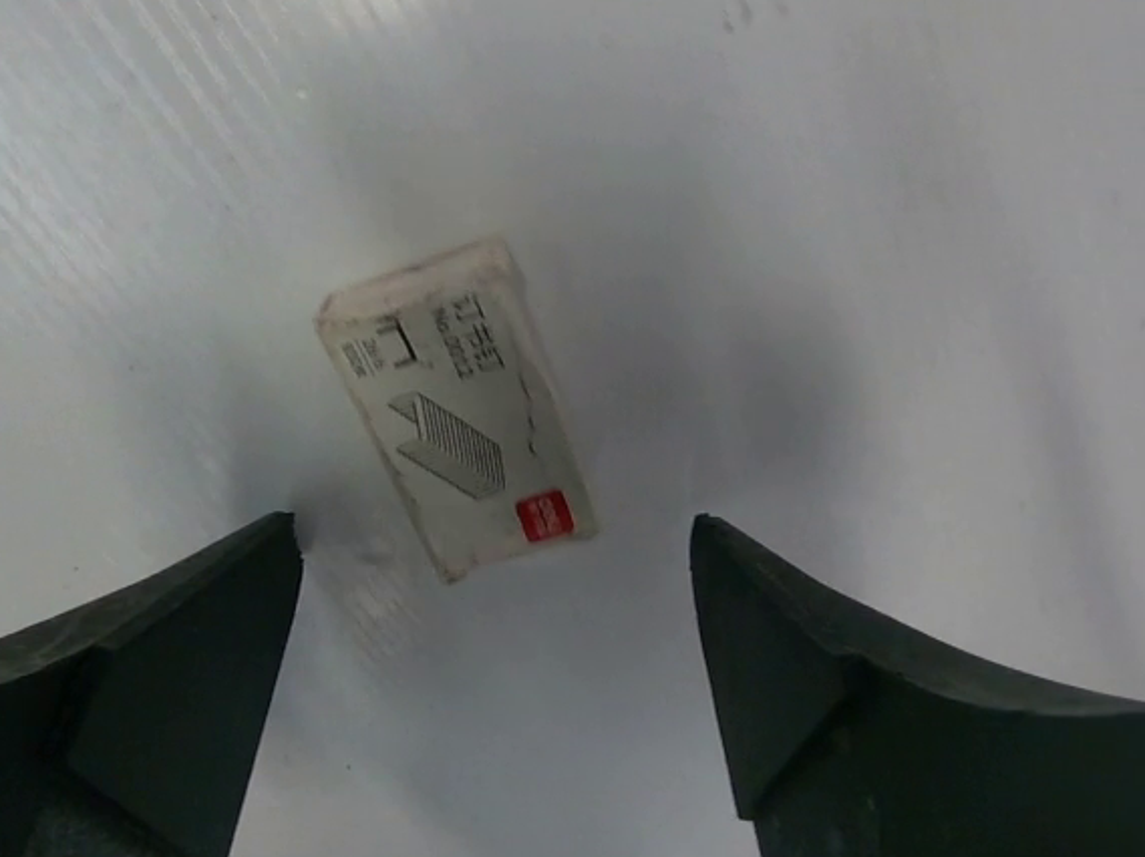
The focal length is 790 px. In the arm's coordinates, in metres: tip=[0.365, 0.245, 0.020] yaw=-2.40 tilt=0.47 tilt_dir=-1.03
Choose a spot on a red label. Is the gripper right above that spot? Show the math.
Red label: pixel (542, 516)
Going straight down, the gripper lands at: (491, 532)
Offset right in the image ~ 0.008 m
Offset up in the image ~ 0.010 m
Image right, in the arm's axes = (cos(yaw), sin(yaw)) = (cos(-2.40), sin(-2.40)) = (-0.737, -0.675)
Image up, in the arm's axes = (-sin(yaw), cos(yaw)) = (0.675, -0.737)
Move = offset right * image right + offset up * image up = 0.008 * (-0.737, -0.675) + 0.010 * (0.675, -0.737) = (0.001, -0.013) m
Target = tip + move = (0.365, 0.245) + (0.001, -0.013) = (0.366, 0.232) m
Distance to move = sqrt(0.001**2 + (-0.013)**2) = 0.013 m
Lined up (within 0.02 m)? 0.013 < 0.02, so yes
